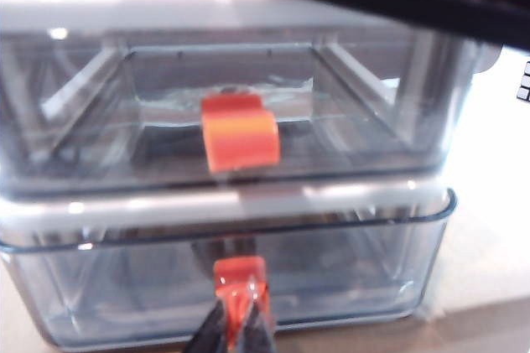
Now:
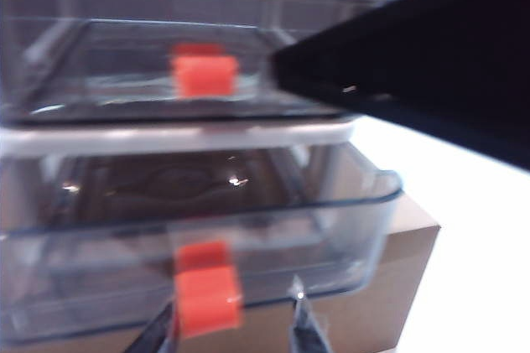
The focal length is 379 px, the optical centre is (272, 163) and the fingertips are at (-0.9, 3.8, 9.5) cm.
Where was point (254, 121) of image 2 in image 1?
[304, 182]
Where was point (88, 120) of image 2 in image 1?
[105, 189]
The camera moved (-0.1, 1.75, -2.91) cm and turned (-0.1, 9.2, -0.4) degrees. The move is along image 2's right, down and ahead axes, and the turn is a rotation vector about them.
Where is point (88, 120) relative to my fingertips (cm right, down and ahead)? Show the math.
Same point in image 1: (105, 189)
Lens distortion: small
Corrected for the turn = (105, 189) rotated by (0.1, -9.2, 0.4) degrees = (26, 189)
Shift in y = 189 - 120 = 69 px
Pixels from centre = 189 - 163 = 26 px
Depth = (focal length * move down - pixels from centre * move ahead) / shift = (379 * 1.75 - 26 * (-2.91)) / 69 = (663.25 - (-75.66)) / 69 = 738.91 / 69 = 10.7 cm
Right of the camera = (x - centre x) * depth / focal length = (88 - 272) * 10.7 / 379 = -5.2 cm
Down from the camera = (y - centre y) * depth / focal length = (120 - 163) * 10.7 / 379 = -1.2 cm
From the fingertips = (right, down, depth) - fingertips = (-5.2, -1.2, 10.7) - (-0.9, 3.8, 9.5) = (-4.3, -5.0, 1.2) cm
Between the fingers? no
